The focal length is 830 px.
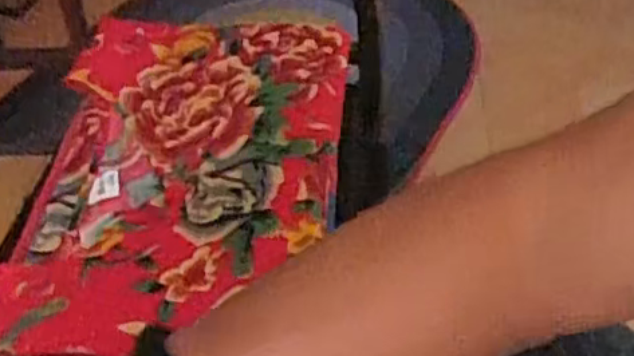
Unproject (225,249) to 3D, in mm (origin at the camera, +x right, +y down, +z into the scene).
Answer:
(-58, 45, 524)

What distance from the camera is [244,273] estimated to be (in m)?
0.510

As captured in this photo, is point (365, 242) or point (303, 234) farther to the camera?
point (303, 234)

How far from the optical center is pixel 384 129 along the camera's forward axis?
2.424 feet

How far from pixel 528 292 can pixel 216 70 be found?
13.86 inches

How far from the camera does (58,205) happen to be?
1.886ft

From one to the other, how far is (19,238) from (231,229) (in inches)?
5.93

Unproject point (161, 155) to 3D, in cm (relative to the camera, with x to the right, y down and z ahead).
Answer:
(-10.9, -1.6, 58.2)

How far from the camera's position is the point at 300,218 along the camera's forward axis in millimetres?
532

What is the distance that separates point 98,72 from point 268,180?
0.177m

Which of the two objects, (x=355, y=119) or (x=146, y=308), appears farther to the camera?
(x=355, y=119)

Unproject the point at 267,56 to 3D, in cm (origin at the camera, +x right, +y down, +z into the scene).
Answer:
(-3.7, -9.1, 62.3)

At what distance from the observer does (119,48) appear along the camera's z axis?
0.652m

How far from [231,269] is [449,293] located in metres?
0.205

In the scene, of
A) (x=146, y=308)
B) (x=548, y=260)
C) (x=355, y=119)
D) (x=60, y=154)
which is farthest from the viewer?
(x=355, y=119)

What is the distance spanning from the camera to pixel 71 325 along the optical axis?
1.590 feet

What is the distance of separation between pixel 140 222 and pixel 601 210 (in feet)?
1.074

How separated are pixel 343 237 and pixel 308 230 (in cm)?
16.2

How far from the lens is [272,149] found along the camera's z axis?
0.576m

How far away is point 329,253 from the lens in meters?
0.362

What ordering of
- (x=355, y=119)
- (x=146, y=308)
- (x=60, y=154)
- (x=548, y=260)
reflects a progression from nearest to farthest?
(x=548, y=260) < (x=146, y=308) < (x=60, y=154) < (x=355, y=119)

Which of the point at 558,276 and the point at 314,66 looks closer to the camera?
the point at 558,276

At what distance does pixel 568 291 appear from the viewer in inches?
13.14
